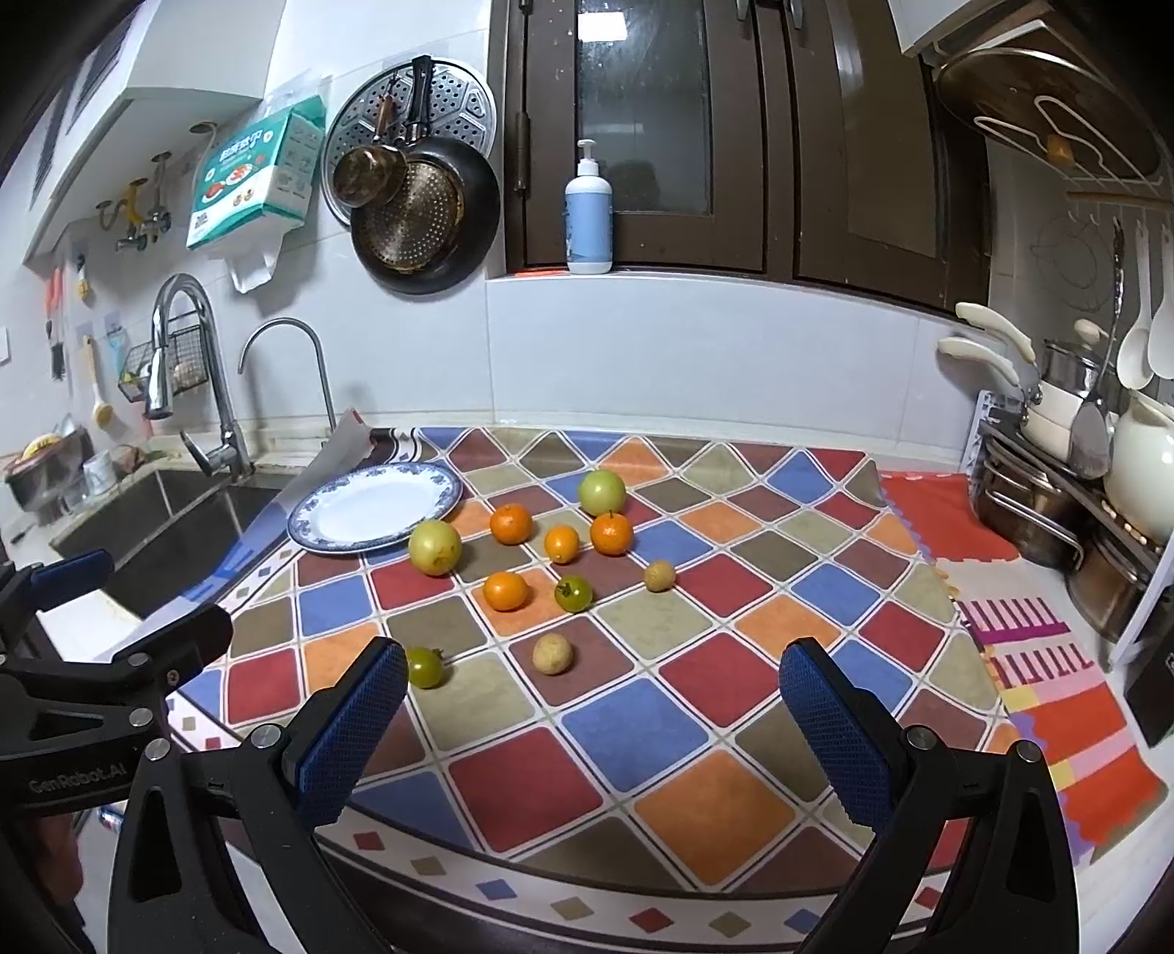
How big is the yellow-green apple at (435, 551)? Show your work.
Actual span ~ 5.0 cm
Edges: (435, 520), (435, 577)
Span in pixels = 577 - 520 = 57 px
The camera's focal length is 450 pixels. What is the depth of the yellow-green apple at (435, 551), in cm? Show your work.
Distance from the camera = focal length * actual span / span in pixels = 450 * 5.0 / 57 = 39.5 cm
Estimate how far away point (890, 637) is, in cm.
30.8
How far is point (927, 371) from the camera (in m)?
0.493
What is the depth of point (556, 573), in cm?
40.0
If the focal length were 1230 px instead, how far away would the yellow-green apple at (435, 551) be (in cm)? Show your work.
Distance from the camera = focal length * actual span / span in pixels = 1230 * 5.0 / 57 = 107.9 cm
